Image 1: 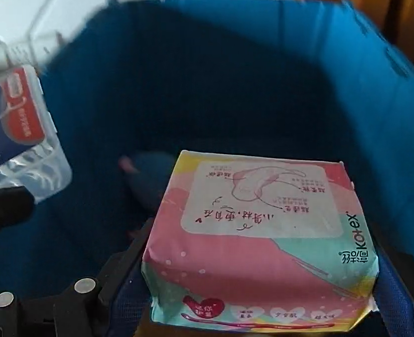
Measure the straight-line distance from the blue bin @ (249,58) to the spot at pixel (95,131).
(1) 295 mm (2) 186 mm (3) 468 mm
(1)

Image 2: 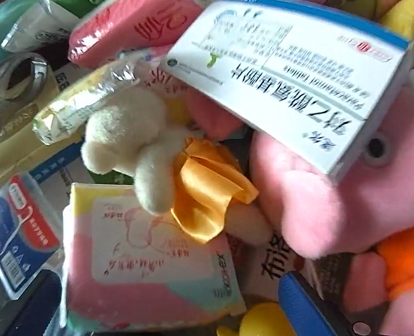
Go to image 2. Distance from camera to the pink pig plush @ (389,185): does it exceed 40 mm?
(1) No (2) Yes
(2)

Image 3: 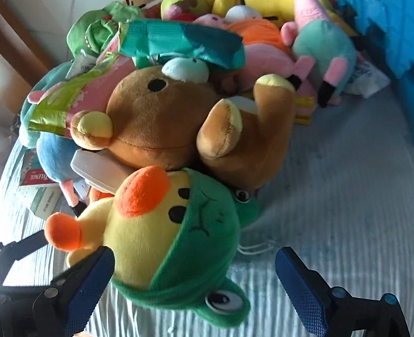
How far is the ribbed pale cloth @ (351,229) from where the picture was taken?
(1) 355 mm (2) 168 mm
(2)

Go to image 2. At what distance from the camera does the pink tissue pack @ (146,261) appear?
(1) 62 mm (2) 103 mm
(2)

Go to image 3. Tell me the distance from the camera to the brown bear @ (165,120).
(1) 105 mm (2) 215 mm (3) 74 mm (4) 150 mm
(4)

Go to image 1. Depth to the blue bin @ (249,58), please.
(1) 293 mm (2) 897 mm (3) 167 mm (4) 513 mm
(4)

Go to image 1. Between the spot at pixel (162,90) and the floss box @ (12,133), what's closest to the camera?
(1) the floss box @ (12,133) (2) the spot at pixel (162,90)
(1)

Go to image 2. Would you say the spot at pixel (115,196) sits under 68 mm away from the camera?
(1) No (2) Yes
(1)

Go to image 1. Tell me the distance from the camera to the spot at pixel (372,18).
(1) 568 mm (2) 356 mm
(1)

